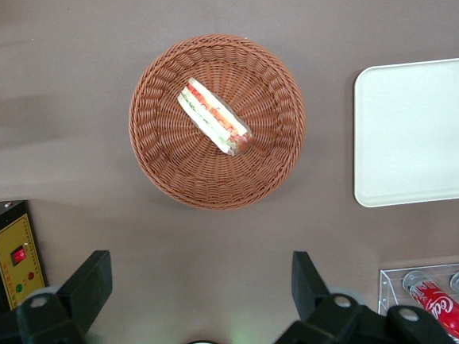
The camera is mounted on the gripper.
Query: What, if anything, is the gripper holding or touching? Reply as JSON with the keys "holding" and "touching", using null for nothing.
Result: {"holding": null, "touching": null}
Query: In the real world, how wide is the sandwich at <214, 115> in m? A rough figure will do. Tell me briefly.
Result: Close to 0.05 m.
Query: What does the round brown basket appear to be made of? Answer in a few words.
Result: Woven wicker or rattan
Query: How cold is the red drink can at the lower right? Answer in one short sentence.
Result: The photo can't show the can's temperature, so I can't tell.
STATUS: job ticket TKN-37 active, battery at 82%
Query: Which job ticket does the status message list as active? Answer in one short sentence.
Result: The active job ticket is TKN-37.
